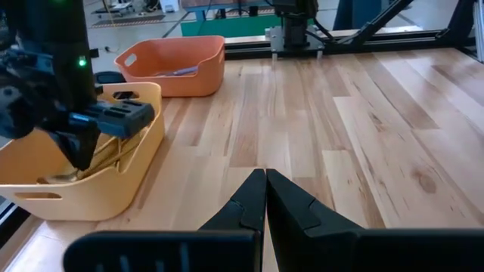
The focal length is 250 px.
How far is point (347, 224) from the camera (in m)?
0.061
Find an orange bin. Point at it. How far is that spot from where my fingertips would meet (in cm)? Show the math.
Where the fingertips would meet: at (266, 181), depth ≈ 11.0 cm
Orange bin: at (156, 57), depth ≈ 57.3 cm
Forward = object depth − fingertip depth = 57.3 − 11.0 = 46.3 cm
Right of the fingertips ≈ -21.4 cm
Down from the fingertips ≈ -21.1 cm
Straight-line distance = √(forward² + right² + down²) = √(46.3² + (-21.4)² + (-21.1)²) = 55.2 cm
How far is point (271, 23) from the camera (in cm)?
145.7
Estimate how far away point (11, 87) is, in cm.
19.7
